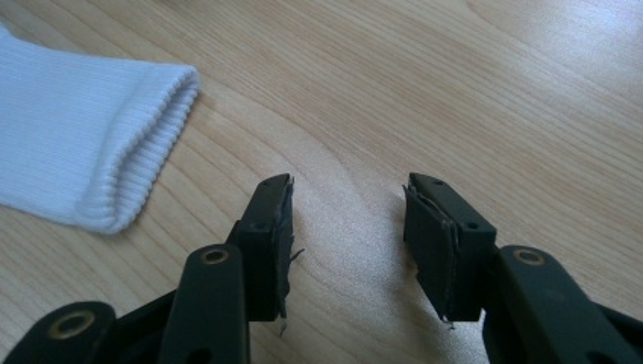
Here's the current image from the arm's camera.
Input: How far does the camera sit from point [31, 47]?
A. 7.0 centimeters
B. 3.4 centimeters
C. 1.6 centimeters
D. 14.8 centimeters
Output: D
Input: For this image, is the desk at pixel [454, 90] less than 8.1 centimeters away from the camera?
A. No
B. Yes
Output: A
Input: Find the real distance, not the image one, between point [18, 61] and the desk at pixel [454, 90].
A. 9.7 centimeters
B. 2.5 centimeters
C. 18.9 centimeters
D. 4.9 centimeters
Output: C
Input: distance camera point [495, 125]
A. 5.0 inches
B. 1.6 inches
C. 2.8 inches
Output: A
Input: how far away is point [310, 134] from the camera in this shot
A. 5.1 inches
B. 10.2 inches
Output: A
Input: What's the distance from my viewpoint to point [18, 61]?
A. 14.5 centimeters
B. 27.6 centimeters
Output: A
